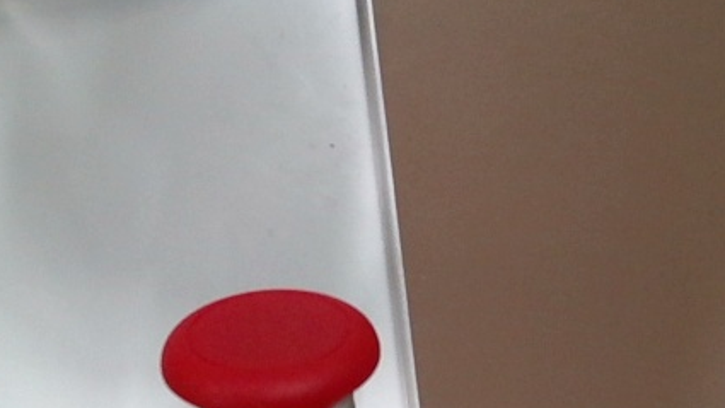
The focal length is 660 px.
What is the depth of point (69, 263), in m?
0.206
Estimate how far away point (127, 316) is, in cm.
20.8
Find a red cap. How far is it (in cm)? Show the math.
Pixel: (266, 359)
Opposite edges: (162, 359), (377, 359)
Size in pixels = 377 − 162 = 215 px
True size ≈ 3.8 cm
Distance from the camera = focal length × true size / size in pixels = 660 × 3.8 / 215 = 11.7 cm
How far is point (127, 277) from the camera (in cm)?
20.8
